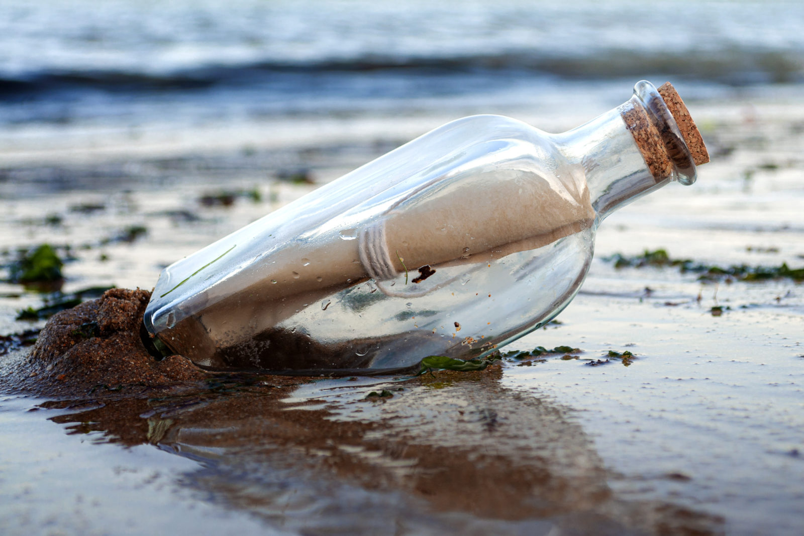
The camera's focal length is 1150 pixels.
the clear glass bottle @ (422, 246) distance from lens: 368 millimetres
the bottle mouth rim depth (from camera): 382 millimetres
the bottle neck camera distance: 389 millimetres
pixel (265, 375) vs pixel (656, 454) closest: pixel (656, 454)
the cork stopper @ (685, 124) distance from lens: 384 millimetres
